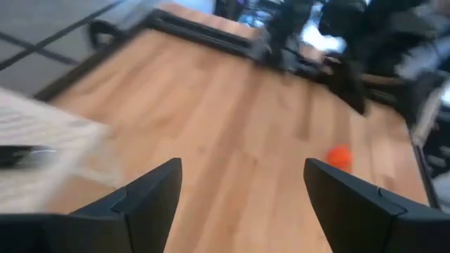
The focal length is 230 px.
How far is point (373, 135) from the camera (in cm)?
52.3
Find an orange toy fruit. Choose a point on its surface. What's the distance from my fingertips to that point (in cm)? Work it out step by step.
Where the fingertips would meet: pixel (247, 168), depth ≈ 11.0 cm
Orange toy fruit: pixel (339, 153), depth ≈ 44.0 cm
Forward = object depth − fingertip depth = 44.0 − 11.0 = 33.0 cm
Right of the fingertips ≈ 21.0 cm
Down from the fingertips ≈ 2.9 cm
Distance = √(forward² + right² + down²) = √(33.0² + 21.0² + 2.9²) = 39.2 cm
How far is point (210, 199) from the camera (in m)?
0.36
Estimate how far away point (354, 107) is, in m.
0.32
